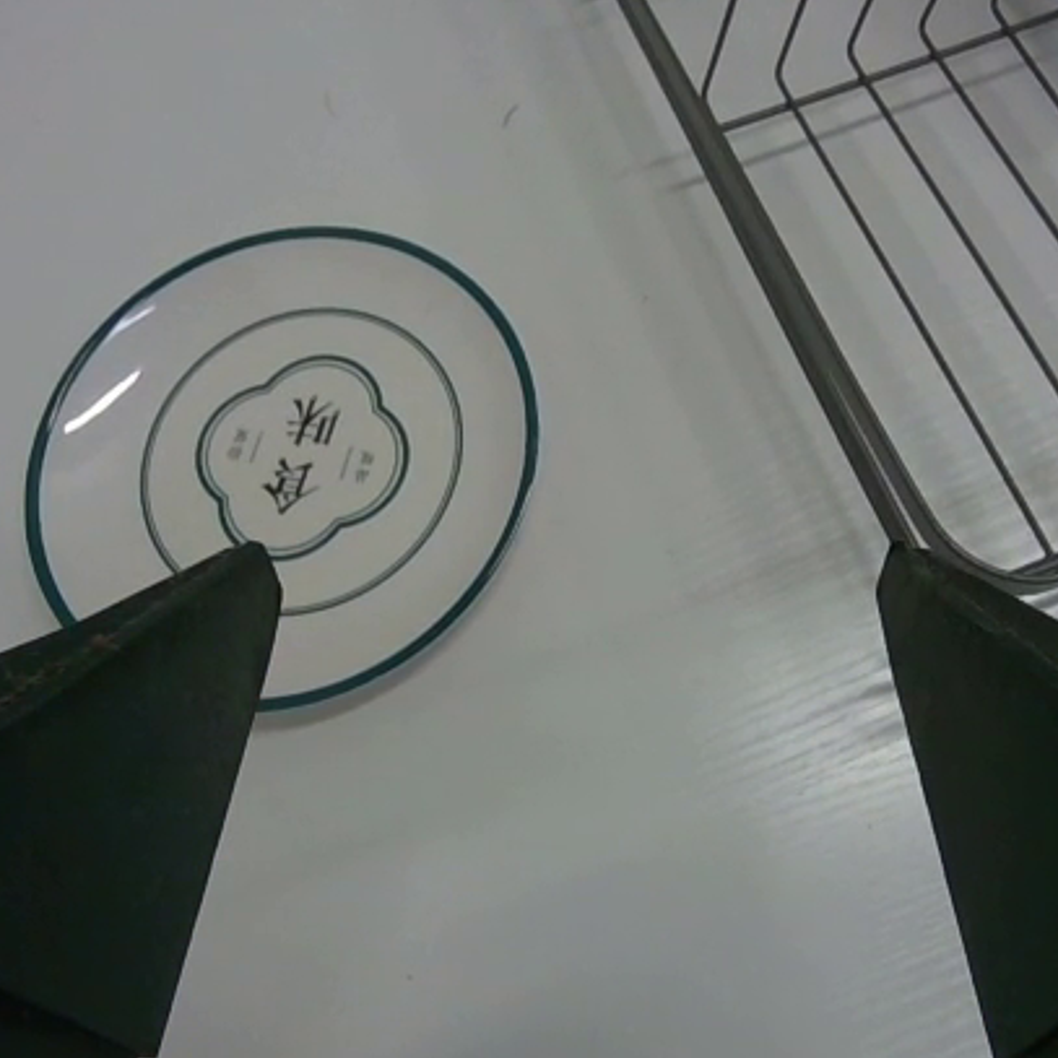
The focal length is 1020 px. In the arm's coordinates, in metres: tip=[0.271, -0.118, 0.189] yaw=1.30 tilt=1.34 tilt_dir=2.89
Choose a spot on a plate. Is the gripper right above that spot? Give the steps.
Plate: at (310, 393)
Where the gripper would land: (640, 774)
Error right in the image ~ -0.118 m
Error up in the image ~ 0.135 m
Image right, in the arm's axes = (cos(yaw), sin(yaw)) = (cos(1.30), sin(1.30)) = (0.267, 0.964)
Image up, in the arm's axes = (-sin(yaw), cos(yaw)) = (-0.964, 0.267)
Move = error right * image right + error up * image up = -0.118 * (0.267, 0.964) + 0.135 * (-0.964, 0.267) = (-0.162, -0.078) m
Target = tip + move = (0.271, -0.118) + (-0.162, -0.078) = (0.109, -0.196) m
Length of the move = sqrt((-0.162)**2 + (-0.078)**2) = 0.180 m
Lined up (within 0.02 m)? 0.180 >= 0.02, so no
